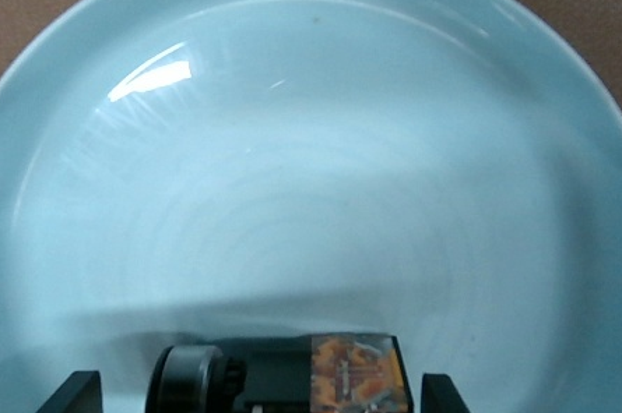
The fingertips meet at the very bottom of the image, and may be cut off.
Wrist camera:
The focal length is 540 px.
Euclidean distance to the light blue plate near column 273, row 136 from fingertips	0.082 m
